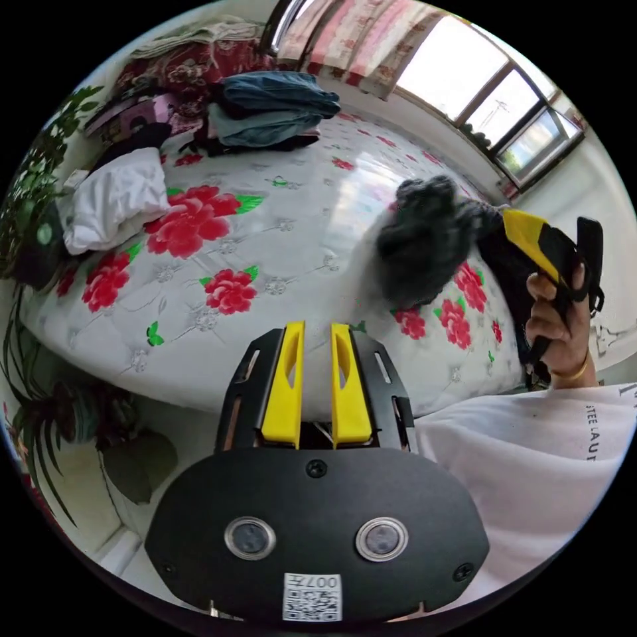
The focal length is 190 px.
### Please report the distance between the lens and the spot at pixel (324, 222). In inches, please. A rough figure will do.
about 14 in

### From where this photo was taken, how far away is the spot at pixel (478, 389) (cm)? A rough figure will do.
about 37 cm

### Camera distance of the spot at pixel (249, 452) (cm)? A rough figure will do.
about 5 cm

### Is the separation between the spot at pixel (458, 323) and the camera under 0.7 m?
yes

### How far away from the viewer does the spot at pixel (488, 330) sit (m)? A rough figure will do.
about 0.45 m

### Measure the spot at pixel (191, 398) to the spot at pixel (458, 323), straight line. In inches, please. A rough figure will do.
about 23 in

